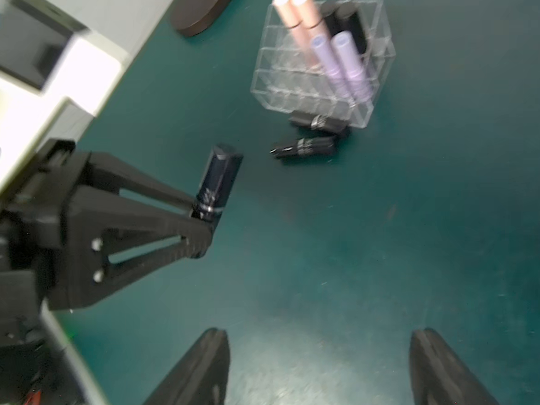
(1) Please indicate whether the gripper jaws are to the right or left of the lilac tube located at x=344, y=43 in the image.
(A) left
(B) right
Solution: A
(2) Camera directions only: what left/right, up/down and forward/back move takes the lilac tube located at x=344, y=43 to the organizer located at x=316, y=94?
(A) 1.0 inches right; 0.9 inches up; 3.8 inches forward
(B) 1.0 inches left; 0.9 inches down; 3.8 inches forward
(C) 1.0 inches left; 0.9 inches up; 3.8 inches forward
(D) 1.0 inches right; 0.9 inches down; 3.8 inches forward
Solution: B
